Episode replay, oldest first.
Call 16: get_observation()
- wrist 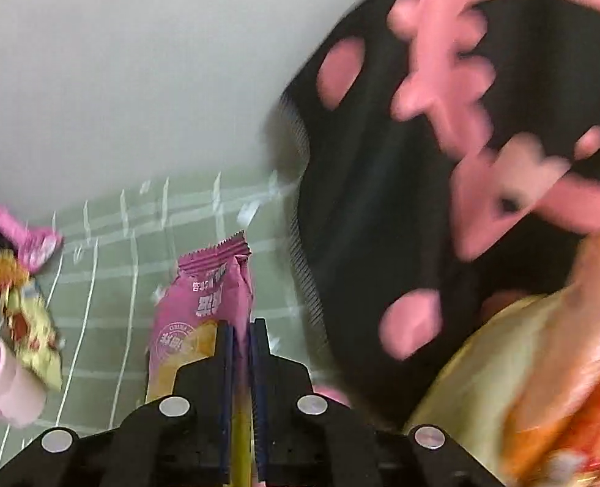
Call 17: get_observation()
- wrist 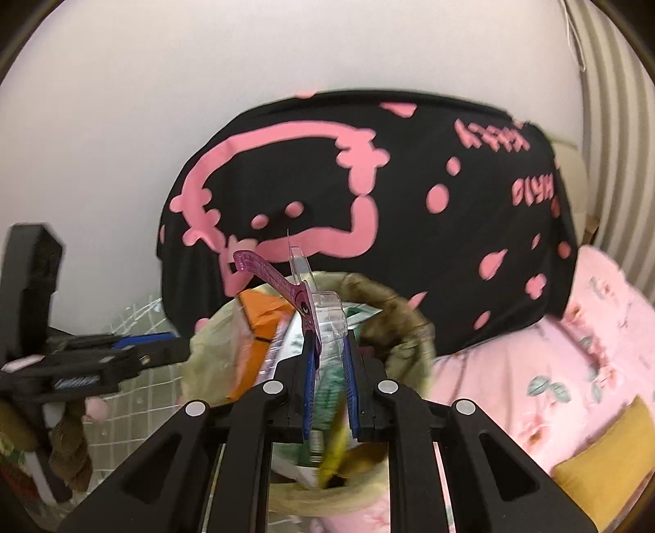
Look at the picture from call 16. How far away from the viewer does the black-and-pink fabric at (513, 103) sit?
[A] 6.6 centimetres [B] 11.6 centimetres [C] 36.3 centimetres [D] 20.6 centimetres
D
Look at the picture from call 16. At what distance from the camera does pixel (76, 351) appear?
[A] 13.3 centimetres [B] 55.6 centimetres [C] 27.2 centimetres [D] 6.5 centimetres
C
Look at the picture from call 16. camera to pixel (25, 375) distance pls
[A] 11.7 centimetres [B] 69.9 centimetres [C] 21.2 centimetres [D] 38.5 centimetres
C
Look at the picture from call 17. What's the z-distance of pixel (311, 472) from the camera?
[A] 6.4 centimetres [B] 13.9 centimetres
B
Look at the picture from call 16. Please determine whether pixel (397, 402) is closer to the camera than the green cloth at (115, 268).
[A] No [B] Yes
B
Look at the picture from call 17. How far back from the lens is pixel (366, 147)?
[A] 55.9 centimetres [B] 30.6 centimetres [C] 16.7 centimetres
B
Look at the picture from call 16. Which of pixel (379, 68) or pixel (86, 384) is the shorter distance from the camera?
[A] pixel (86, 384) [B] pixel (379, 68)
B
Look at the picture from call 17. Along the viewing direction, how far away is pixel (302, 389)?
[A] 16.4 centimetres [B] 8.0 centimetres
B
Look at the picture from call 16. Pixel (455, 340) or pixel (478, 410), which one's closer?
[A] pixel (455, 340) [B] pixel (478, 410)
B
